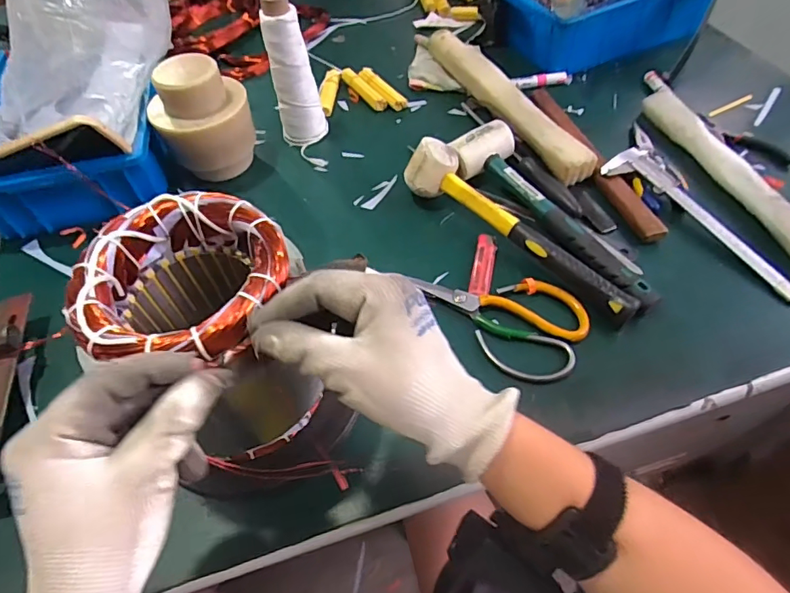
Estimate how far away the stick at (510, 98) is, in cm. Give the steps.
Opposite edges: (430, 35), (588, 176)
Real size ~ 27.5 cm
Size in pixels = sqrt((588 - 430)**2 + (176 - 35)**2) = 212 px
Focal length ~ 480 px
Depth = focal length * real size / size in pixels = 480 * 27.5 / 212 = 62.3 cm
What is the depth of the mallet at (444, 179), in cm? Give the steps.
Opposite edges: (413, 153), (623, 325)
Real size ~ 27.6 cm
Size in pixels = sqrt((623 - 413)**2 + (325 - 153)**2) = 271 px
Depth = focal length * real size / size in pixels = 480 * 27.6 / 271 = 48.9 cm
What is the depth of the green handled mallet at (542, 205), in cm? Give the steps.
Opposite edges: (474, 129), (642, 312)
Real size ~ 26.0 cm
Size in pixels = sqrt((642 - 474)**2 + (312 - 129)**2) = 248 px
Depth = focal length * real size / size in pixels = 480 * 26.0 / 248 = 50.3 cm
